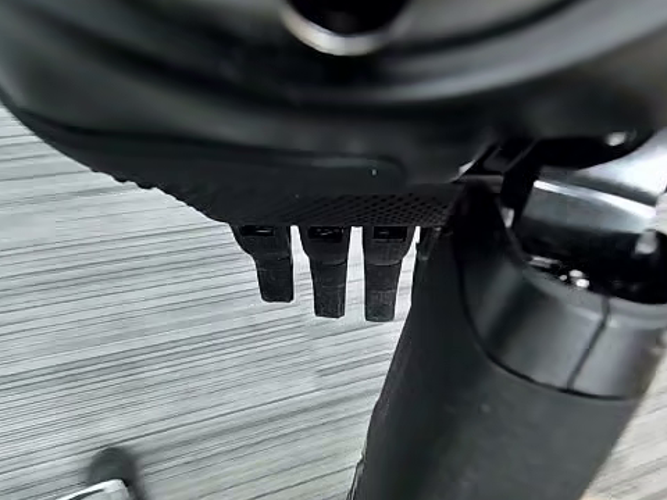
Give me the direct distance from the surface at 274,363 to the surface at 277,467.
Roughly 13.7 centimeters.
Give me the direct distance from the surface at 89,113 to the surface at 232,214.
Roughly 3.7 centimeters.
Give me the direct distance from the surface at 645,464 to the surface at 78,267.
Roughly 89.7 centimeters.
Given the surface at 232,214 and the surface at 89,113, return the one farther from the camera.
The surface at 232,214, it's more distant.
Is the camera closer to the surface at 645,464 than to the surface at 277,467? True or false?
false
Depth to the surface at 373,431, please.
Close to 8.5 centimeters.
